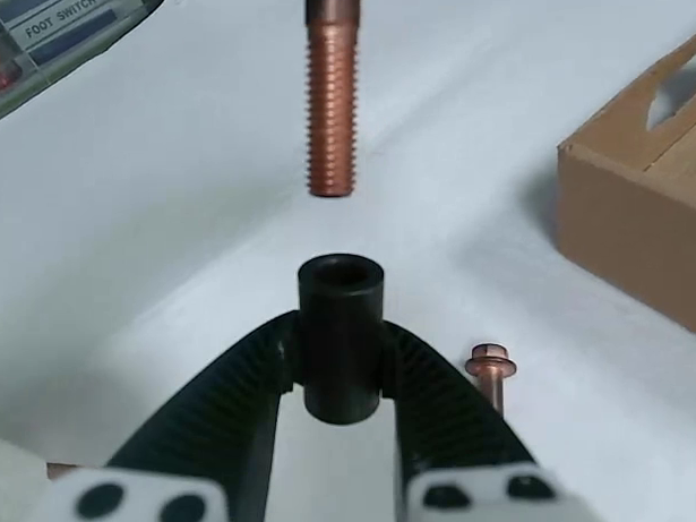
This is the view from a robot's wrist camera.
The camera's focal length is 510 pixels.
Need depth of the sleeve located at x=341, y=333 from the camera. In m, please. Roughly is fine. 0.12 meters
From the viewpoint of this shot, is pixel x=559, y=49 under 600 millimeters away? yes
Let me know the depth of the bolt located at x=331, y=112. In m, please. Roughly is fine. 0.09 meters
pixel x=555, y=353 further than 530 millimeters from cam no
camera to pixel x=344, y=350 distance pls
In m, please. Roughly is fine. 0.12 meters
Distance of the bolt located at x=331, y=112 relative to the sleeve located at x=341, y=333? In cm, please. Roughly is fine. 5 centimeters
